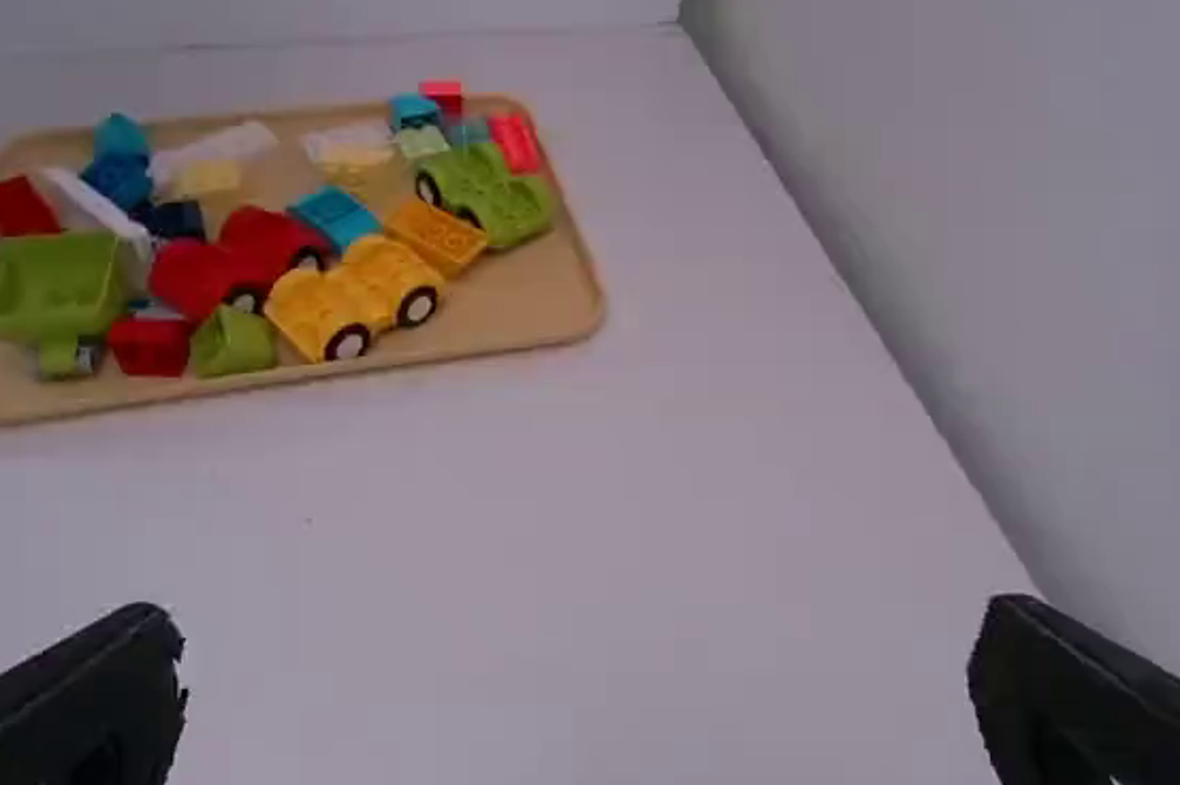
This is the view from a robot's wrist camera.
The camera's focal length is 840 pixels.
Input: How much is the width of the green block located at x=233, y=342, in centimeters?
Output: I'd put it at 4.6 cm.
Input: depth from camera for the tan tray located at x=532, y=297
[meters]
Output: I'd estimate 0.527 m.
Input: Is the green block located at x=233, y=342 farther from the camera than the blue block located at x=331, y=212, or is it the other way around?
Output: Looks like the blue block.
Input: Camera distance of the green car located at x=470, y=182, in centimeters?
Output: About 56.6 cm.
